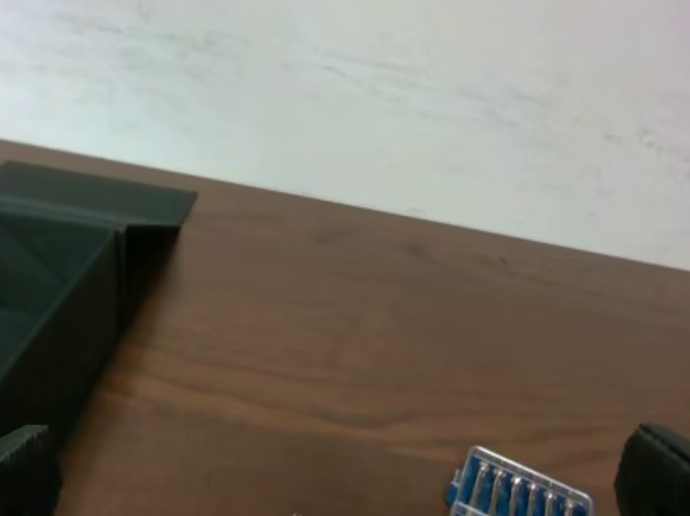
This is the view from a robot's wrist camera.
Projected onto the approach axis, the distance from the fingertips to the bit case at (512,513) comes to 143 millimeters.
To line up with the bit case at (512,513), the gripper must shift right.
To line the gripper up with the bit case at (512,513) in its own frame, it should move 106 millimeters right and 169 millimeters down.
